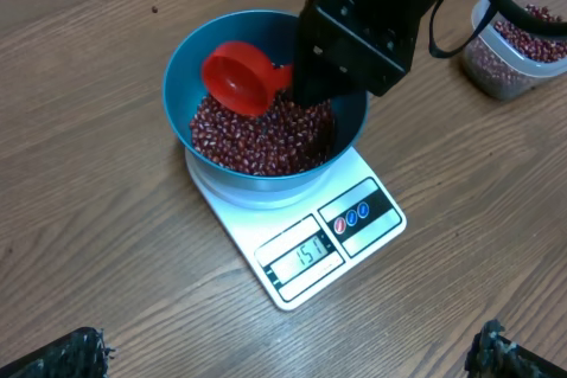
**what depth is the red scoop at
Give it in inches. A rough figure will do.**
roughly 13 in

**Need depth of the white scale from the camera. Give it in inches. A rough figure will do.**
roughly 14 in

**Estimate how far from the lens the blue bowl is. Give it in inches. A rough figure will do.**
roughly 14 in

